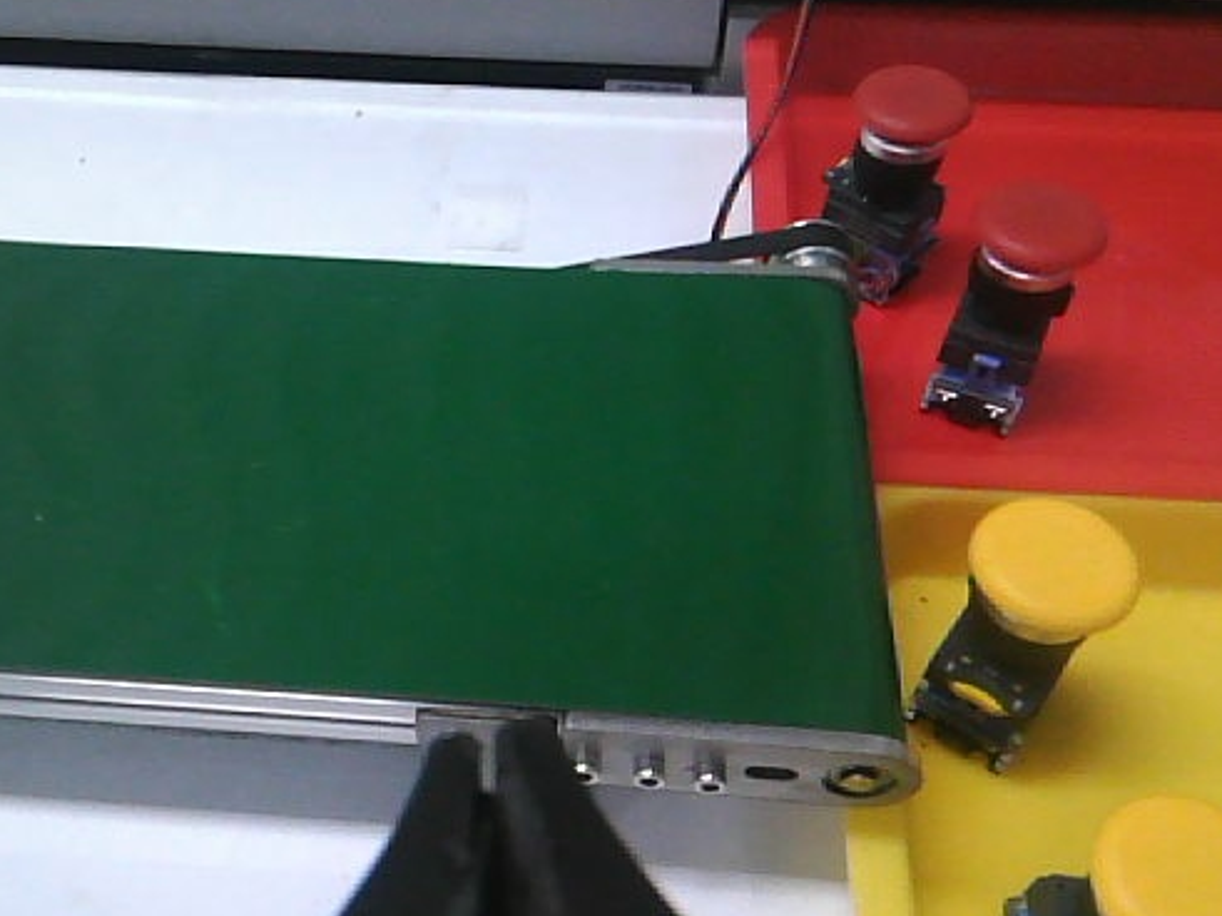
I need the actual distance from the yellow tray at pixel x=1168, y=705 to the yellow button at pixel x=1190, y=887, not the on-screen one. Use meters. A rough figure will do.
approximately 0.12 m
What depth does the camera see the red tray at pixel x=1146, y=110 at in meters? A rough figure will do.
approximately 0.52 m
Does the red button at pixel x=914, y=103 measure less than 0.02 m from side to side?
no
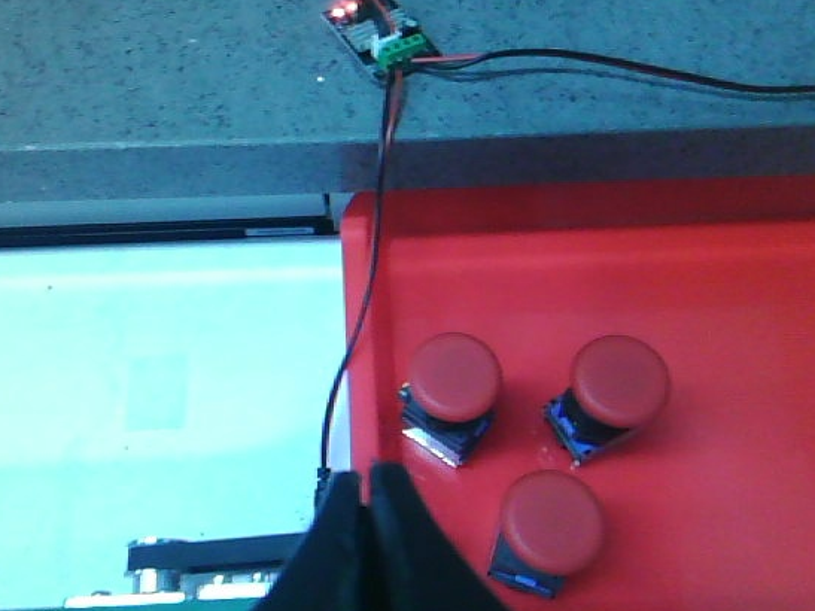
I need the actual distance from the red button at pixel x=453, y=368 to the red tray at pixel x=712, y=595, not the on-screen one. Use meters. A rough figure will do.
approximately 0.16 m
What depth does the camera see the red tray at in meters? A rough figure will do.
approximately 0.33 m
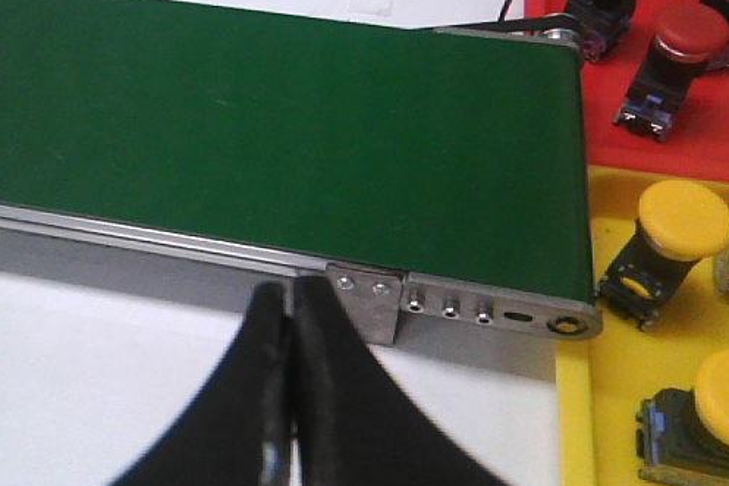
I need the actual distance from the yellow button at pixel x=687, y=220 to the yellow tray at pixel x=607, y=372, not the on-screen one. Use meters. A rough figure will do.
approximately 0.09 m
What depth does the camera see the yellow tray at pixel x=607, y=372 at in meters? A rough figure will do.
approximately 0.35 m
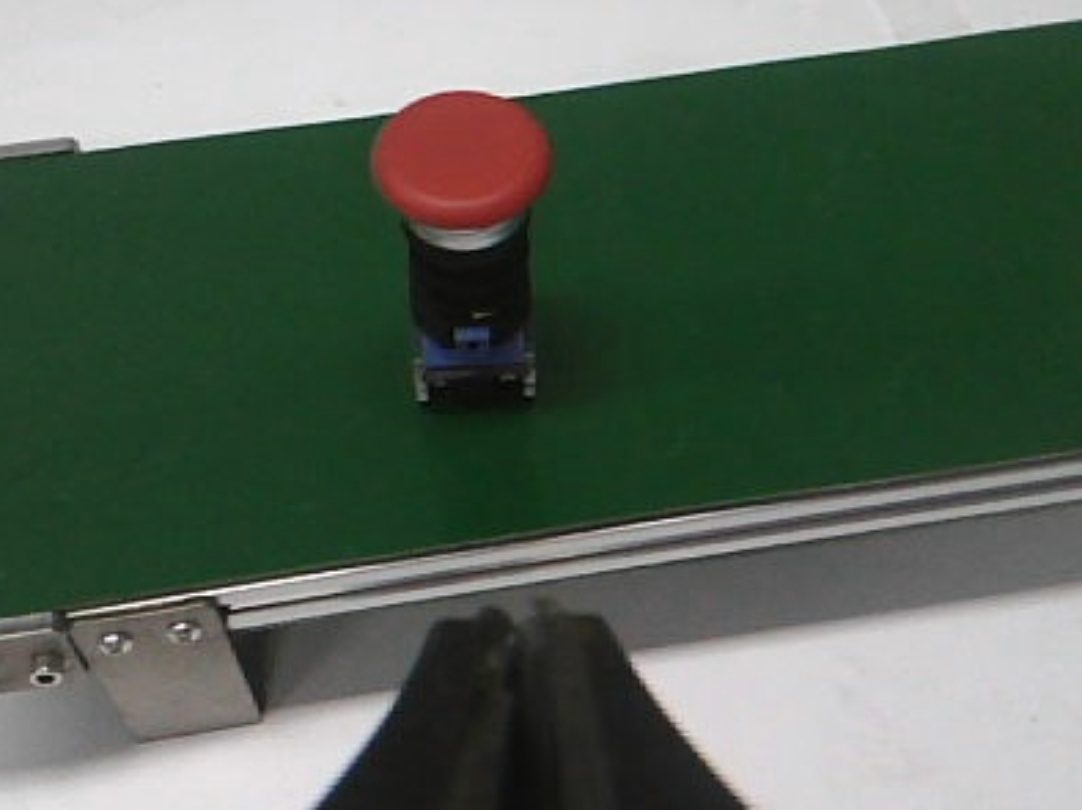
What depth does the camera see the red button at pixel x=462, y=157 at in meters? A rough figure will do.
approximately 0.28 m
